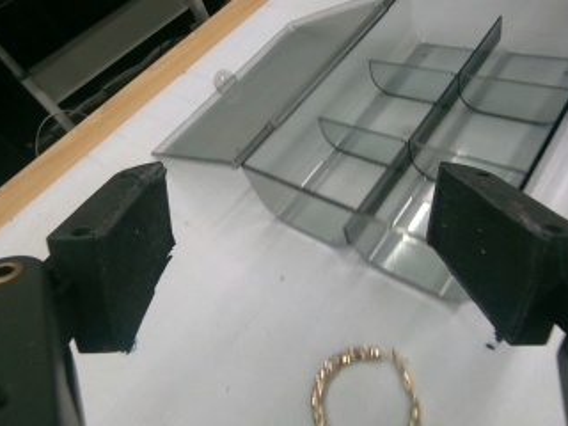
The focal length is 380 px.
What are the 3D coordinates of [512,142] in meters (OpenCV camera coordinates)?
(0.127, -0.039, 0.212)

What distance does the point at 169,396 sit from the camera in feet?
0.595

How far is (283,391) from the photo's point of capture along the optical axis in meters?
0.168

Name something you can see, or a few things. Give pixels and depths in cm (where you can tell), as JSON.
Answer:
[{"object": "box", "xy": [439, 134], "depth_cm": 23.1}, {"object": "gold chain ring", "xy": [366, 389]}]

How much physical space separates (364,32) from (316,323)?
18.2 centimetres

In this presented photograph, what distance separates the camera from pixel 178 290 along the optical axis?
21.8cm

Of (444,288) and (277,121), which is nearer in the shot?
(444,288)

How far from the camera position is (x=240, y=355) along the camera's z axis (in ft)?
0.604

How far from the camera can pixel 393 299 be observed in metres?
0.179

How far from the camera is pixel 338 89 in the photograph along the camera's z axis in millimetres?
245

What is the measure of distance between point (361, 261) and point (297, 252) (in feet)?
0.116

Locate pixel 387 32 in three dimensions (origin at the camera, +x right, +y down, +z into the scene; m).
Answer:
(0.071, -0.123, 0.261)

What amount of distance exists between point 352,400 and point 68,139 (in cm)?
38.5

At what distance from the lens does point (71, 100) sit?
1560 mm

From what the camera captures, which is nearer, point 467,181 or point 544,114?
point 467,181

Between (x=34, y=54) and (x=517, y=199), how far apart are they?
1689 millimetres

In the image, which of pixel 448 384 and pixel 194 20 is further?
pixel 194 20

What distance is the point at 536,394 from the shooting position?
14.2cm
